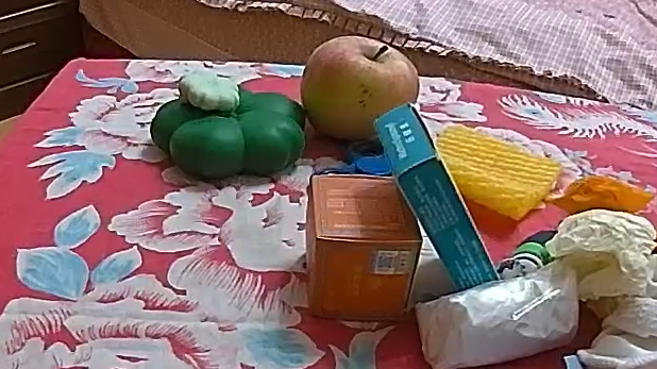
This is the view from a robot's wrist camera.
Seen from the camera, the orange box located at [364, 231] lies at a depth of 264 millimeters.
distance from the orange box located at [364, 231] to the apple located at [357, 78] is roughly 152 millimeters
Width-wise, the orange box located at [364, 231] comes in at 46 millimeters.
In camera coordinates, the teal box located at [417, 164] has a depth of 242 millimeters.
